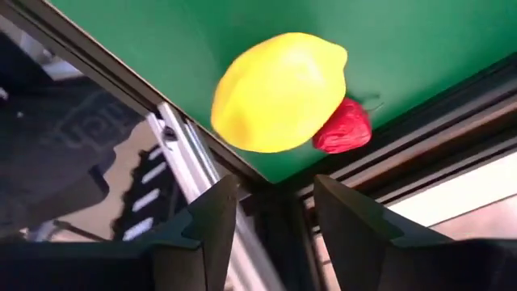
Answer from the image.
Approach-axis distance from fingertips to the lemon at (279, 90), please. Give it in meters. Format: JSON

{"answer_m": 0.026}

